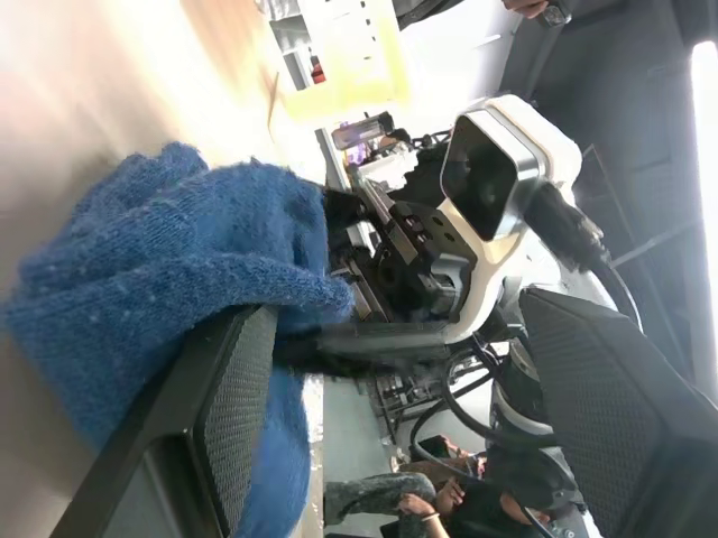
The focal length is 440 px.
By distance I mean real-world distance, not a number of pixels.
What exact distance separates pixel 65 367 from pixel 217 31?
0.274 metres

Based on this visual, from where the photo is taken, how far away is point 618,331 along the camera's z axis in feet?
0.236

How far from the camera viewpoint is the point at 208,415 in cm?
6.0

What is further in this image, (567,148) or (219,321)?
(567,148)

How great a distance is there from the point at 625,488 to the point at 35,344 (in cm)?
8.8

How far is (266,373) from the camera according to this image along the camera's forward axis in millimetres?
91

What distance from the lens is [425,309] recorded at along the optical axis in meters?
0.180

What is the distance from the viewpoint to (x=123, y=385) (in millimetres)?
70

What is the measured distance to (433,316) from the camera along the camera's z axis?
0.599 feet

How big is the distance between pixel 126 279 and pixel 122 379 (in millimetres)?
16

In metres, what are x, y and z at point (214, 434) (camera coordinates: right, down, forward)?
(-0.020, 0.023, 0.062)

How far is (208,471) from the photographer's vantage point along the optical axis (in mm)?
61

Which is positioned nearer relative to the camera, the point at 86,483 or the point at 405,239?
the point at 86,483

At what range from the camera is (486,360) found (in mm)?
271

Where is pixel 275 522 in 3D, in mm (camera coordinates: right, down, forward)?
(-21, 64, 111)

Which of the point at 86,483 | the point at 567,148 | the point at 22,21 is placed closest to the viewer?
the point at 86,483

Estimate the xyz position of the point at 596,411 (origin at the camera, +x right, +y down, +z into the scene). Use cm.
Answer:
(3.8, 2.3, 7.0)

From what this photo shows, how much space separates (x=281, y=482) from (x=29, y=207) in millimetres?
84

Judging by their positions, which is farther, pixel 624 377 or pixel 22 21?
pixel 22 21

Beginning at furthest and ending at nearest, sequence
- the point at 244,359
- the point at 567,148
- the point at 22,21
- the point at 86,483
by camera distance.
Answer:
the point at 567,148, the point at 22,21, the point at 244,359, the point at 86,483

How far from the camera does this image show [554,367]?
0.086 meters

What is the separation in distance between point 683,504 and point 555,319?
0.036 m
